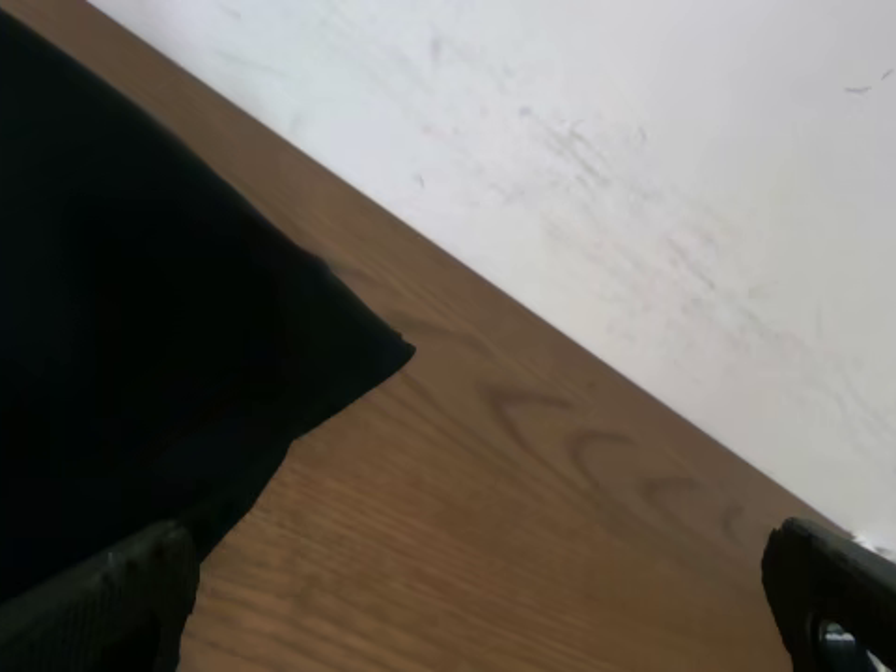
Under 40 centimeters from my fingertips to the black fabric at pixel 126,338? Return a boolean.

true

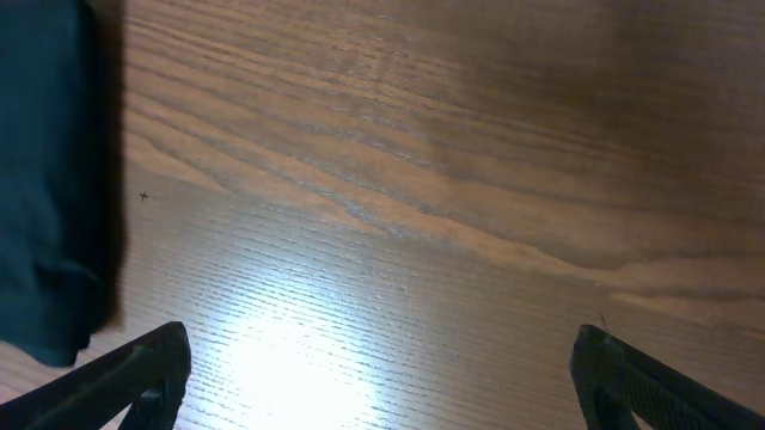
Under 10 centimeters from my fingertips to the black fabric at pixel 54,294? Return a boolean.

false

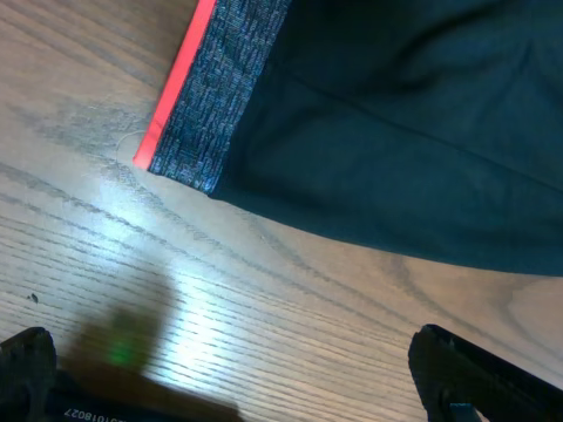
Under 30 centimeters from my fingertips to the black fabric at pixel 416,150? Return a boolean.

true

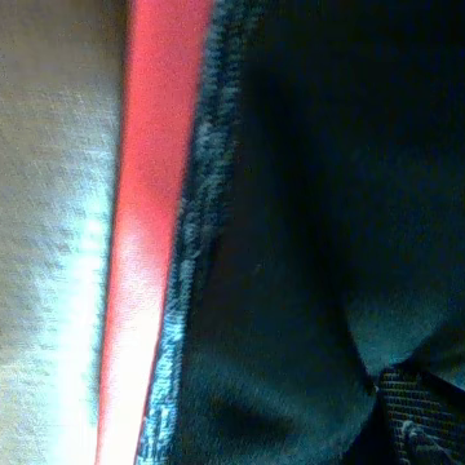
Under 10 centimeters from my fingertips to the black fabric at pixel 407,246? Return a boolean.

true

